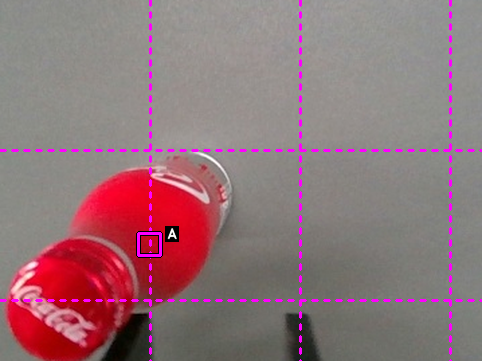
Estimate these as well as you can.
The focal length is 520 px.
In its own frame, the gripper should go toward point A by 1.7 cm to the left and 3.0 cm up.
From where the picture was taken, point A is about 14.9 cm away.
